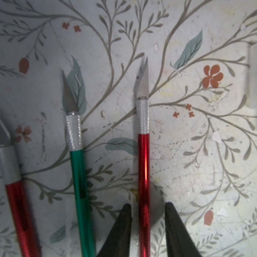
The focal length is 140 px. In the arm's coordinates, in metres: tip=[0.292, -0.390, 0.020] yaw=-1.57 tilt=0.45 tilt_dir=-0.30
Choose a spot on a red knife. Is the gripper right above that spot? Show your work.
Red knife: pixel (144, 169)
Spot straight below the gripper: (147, 209)
Error right in the picture ≈ -0.002 m
Error up in the picture ≈ 0.026 m
Picture right, in the arm's axes = (cos(yaw), sin(yaw)) = (cos(-1.57), sin(-1.57)) = (0.001, -1.000)
Picture up, in the arm's axes = (-sin(yaw), cos(yaw)) = (1.000, 0.001)
Move = error right · picture right + error up · picture up = -0.002 · (0.001, -1.000) + 0.026 · (1.000, 0.001) = (0.026, 0.002) m
Goal = tip + move = (0.292, -0.390) + (0.026, 0.002) = (0.318, -0.388) m
Length of the move = √(0.026² + 0.002²) = 0.026 m
Lined up (within 0.02 m)? 0.026 ≥ 0.02, so no
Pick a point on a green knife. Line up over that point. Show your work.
Green knife: pixel (78, 169)
Spot straight below the gripper: (147, 209)
Error right in the picture ≈ -0.041 m
Error up in the picture ≈ 0.028 m
Picture right, in the arm's axes = (cos(yaw), sin(yaw)) = (cos(-1.57), sin(-1.57)) = (0.001, -1.000)
Picture up, in the arm's axes = (-sin(yaw), cos(yaw)) = (1.000, 0.001)
Move = error right · picture right + error up · picture up = -0.041 · (0.001, -1.000) + 0.028 · (1.000, 0.001) = (0.028, 0.041) m
Goal = tip + move = (0.292, -0.390) + (0.028, 0.041) = (0.320, -0.349) m
Length of the move = √(0.028² + 0.041²) = 0.050 m
Lined up before moving (within 0.02 m)? 0.050 ≥ 0.02, so no
